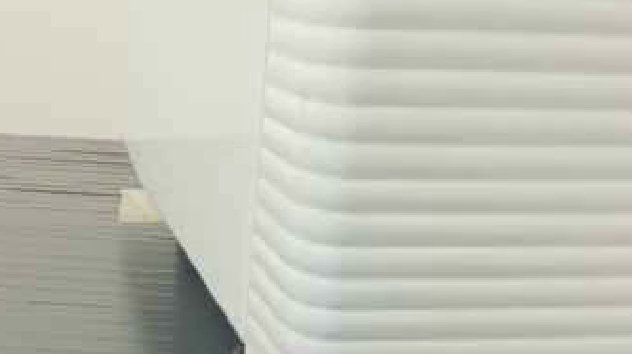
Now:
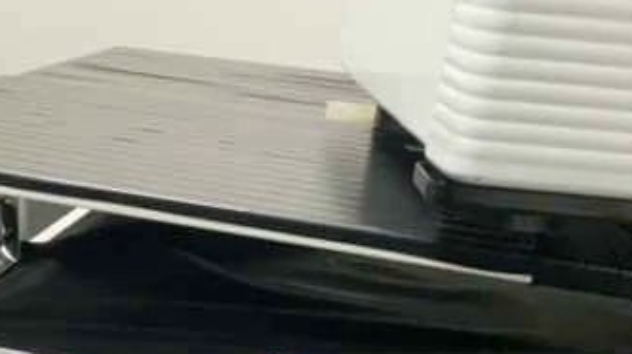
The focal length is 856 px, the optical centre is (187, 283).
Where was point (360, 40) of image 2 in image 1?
[148, 134]
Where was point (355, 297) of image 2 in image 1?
out of view
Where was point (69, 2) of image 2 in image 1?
out of view
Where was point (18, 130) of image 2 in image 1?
out of view
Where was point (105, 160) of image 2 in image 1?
out of view
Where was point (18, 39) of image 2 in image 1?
out of view
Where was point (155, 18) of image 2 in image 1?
out of view
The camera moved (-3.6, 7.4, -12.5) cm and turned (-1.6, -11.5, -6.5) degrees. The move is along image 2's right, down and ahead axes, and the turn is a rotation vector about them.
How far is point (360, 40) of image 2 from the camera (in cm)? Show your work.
Same point in image 1: (148, 134)
Lens distortion: small
With the camera's turn undone = (148, 134) rotated by (1.6, 11.5, 6.5) degrees = (340, 113)
Disparity in y = 113 - 40 = 73 px
Pixels from centre = 113 - 283 = -170 px
Depth = (focal length * move down - pixels from centre * move ahead) / disparity = (856 * 7.4 - (-170) * (-12.5)) / 73 = (6334.4 - 2125) / 73 = 4209.4 / 73 = 57.7 cm
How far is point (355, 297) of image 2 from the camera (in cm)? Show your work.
Same point in image 1: out of view, so can't triangulate
Depth by eye: about 75.6 cm
